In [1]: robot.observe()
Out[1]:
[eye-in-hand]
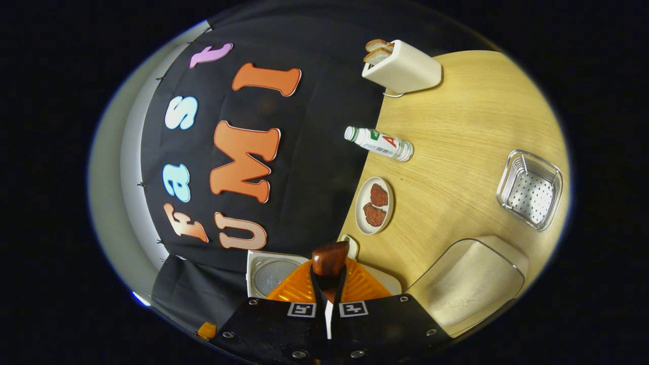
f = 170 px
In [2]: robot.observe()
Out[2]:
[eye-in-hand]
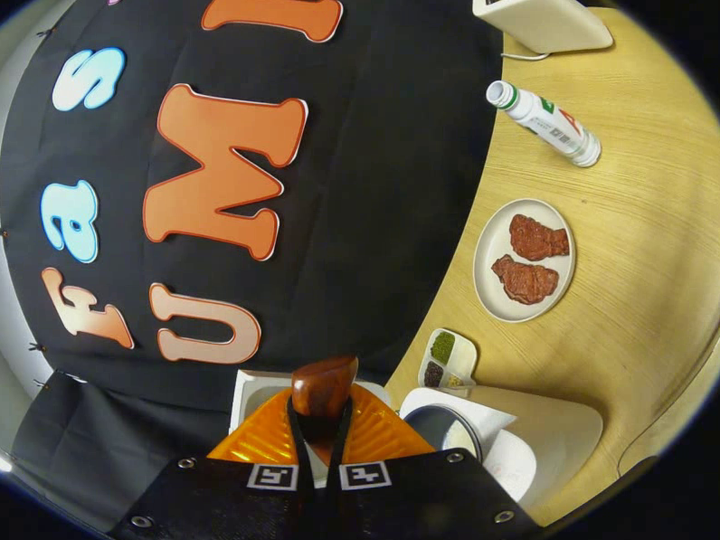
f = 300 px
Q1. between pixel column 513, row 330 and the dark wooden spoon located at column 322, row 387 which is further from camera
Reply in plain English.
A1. Pixel column 513, row 330, by depth.

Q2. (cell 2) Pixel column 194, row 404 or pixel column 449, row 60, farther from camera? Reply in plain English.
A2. That would be pixel column 194, row 404.

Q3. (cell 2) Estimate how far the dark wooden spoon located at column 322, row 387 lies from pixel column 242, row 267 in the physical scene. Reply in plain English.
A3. 0.587 m

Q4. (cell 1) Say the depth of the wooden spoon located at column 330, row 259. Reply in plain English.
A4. 0.103 m or so.

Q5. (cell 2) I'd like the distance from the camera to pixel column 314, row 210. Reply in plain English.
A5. The camera is 0.607 m from pixel column 314, row 210.

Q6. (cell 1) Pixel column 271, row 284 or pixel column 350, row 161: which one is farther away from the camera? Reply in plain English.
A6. That's pixel column 350, row 161.

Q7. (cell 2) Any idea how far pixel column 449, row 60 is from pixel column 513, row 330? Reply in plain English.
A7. Looks like 0.678 m.

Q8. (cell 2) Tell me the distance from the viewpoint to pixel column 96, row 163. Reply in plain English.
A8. I'd say 0.420 m.

